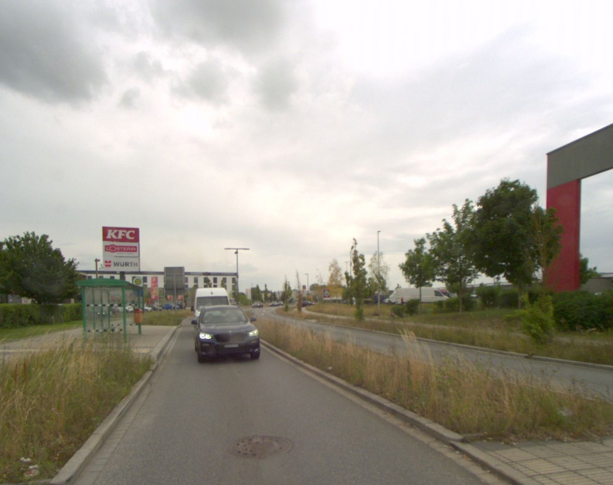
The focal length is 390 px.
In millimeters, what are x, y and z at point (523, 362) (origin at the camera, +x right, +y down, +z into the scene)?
(6317, 3558, 11568)

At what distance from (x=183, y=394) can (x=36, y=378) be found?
8.87 ft

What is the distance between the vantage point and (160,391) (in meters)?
7.93

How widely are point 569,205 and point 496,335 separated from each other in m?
17.7

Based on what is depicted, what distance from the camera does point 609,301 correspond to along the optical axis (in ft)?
57.5

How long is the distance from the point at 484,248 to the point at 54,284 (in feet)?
94.9

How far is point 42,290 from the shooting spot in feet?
83.3

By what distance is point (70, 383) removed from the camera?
247 inches

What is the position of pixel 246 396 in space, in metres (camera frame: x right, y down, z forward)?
(-1.18, 2.96, 7.18)

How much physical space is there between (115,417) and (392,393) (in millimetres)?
4334

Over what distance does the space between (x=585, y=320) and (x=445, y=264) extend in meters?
11.9

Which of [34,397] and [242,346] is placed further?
[242,346]

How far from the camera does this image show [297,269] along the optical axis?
45571 mm

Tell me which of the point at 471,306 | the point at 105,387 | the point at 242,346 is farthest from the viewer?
the point at 471,306

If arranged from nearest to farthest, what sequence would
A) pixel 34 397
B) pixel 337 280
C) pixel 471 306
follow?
pixel 34 397 → pixel 471 306 → pixel 337 280

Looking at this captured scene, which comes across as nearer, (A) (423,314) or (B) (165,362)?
(B) (165,362)

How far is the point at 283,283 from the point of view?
56.3 meters

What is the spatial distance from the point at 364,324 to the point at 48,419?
21.3 metres

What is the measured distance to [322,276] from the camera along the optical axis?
221ft

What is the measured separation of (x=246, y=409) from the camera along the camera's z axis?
6.22m

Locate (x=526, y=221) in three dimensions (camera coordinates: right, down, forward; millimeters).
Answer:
(11383, -890, 22220)

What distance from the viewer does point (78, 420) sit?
4764 mm

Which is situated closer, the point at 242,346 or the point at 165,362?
the point at 242,346
